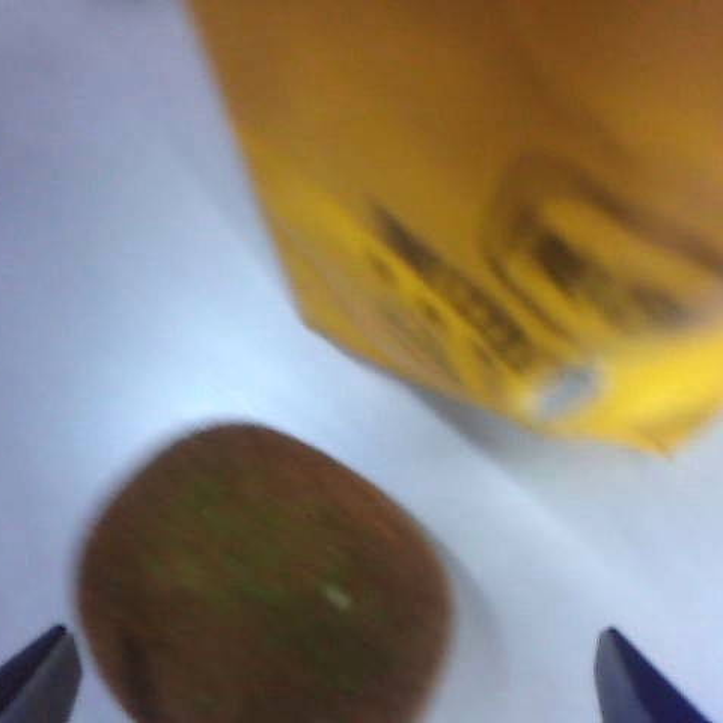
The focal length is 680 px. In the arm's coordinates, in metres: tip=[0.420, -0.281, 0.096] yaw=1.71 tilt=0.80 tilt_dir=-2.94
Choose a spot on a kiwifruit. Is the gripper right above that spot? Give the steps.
Kiwifruit: at (264, 580)
Spot straight below the gripper: (353, 625)
Error right in the image ≈ -0.015 m
Error up in the image ≈ 0.007 m
Image right, in the arm's axes = (cos(yaw), sin(yaw)) = (cos(1.71), sin(1.71)) = (-0.139, 0.990)
Image up, in the arm's axes = (-sin(yaw), cos(yaw)) = (-0.990, -0.139)
Move = error right × image right + error up × image up = -0.015 × (-0.139, 0.990) + 0.007 × (-0.990, -0.139) = (-0.005, -0.016) m
Target = tip + move = (0.420, -0.281) + (-0.005, -0.016) = (0.415, -0.297) m
Distance to move = √((-0.005)² + (-0.016)²) = 0.017 m
Lined up (within 0.02 m)? 0.017 < 0.02, so yes
